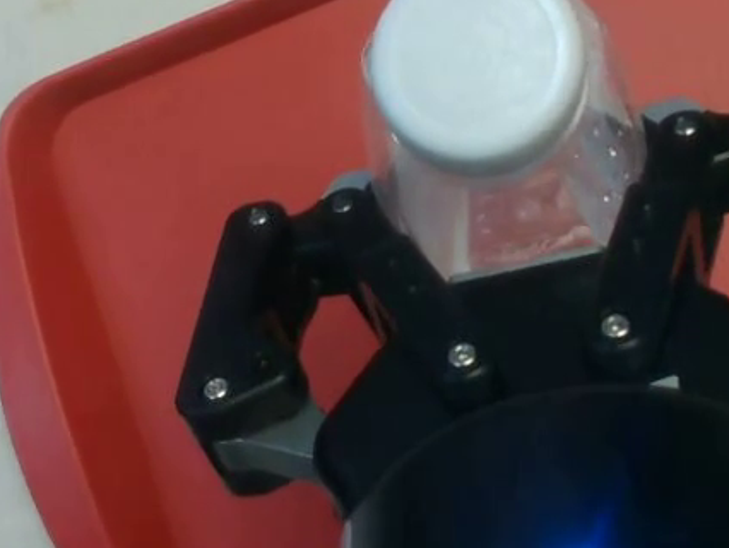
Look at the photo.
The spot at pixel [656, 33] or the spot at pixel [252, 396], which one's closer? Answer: spot at pixel [252, 396]
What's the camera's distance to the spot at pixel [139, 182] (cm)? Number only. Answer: 41.5
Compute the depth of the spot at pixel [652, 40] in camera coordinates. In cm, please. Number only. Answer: 38.8
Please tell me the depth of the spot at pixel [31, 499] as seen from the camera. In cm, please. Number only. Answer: 41.6
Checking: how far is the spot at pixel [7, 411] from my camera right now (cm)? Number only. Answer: 38.6
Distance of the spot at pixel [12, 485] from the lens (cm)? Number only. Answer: 41.7
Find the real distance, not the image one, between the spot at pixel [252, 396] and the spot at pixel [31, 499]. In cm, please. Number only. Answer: 28.3
